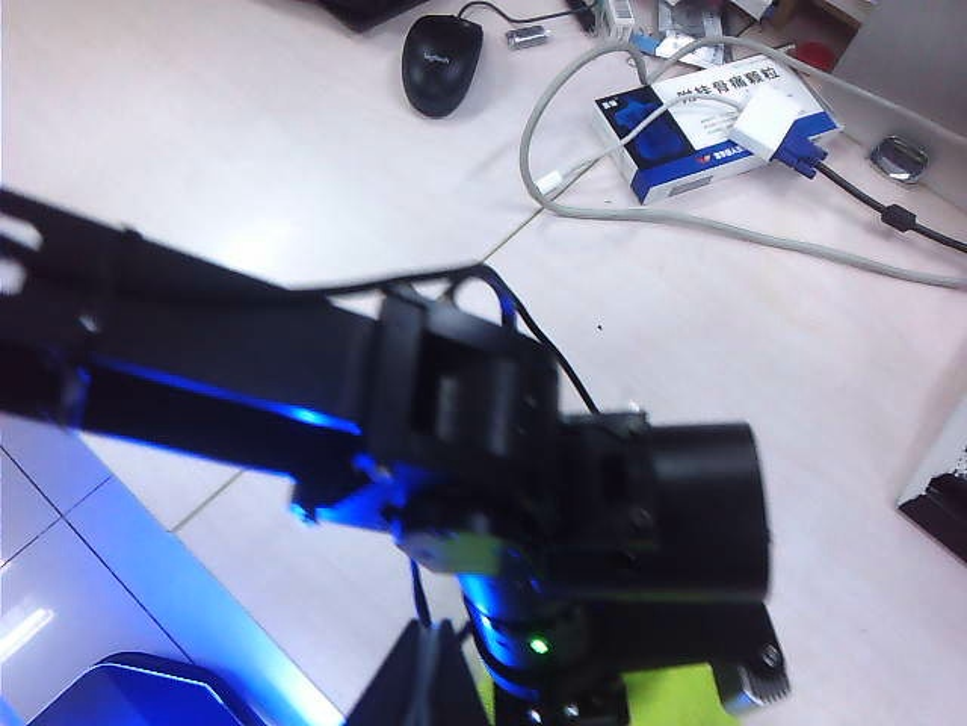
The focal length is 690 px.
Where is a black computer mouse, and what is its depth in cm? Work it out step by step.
Position in the image: (441, 49)
Endpoints: (403, 56), (473, 73)
Size in the image = √((473 − 403)² + (73 − 56)²) = 72 px
True size ≈ 5.8 cm
Depth = focal length × true size ÷ size in the image = 690 × 5.8 ÷ 72 = 55.6 cm
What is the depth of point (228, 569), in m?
0.399
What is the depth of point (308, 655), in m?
0.384
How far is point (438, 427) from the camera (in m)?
0.167
